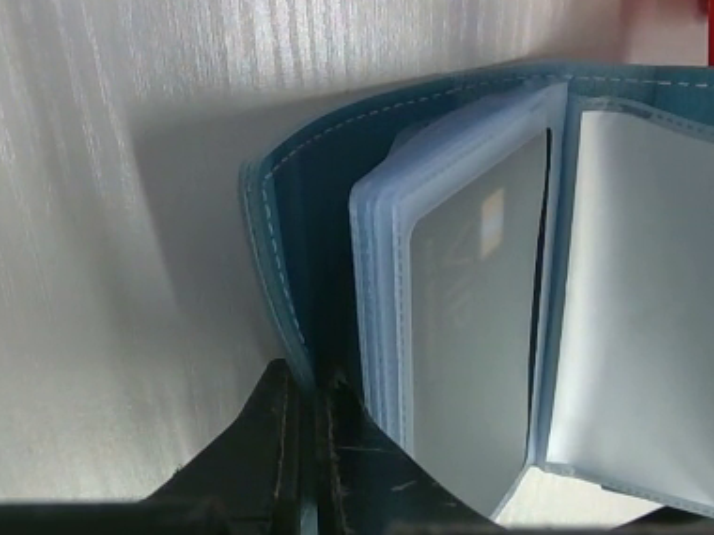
(1) How far is it from the point at (x=102, y=344) over to the point at (x=611, y=321)?
a) 6.8 inches b) 11.9 inches c) 3.9 inches d) 2.2 inches
Solution: c
(2) Which one's further back, the point at (x=224, y=389) or the point at (x=85, y=256)?
a) the point at (x=224, y=389) b) the point at (x=85, y=256)
Solution: a
(3) how far away is the point at (x=288, y=119) from the camera in this shot
a) 2.5 inches b) 5.2 inches
Solution: b
(4) What's the distance to the point at (x=369, y=455) from the camera position?
a) 5.7 inches b) 3.7 inches c) 2.4 inches d) 8.9 inches
Solution: b
(5) Say the depth of the point at (x=611, y=321).
a) 1.5 inches b) 3.0 inches c) 5.9 inches
Solution: c
(6) Can you tell how far the point at (x=632, y=254) is from the camera?
a) 3.1 inches b) 10.1 inches c) 5.6 inches
Solution: c
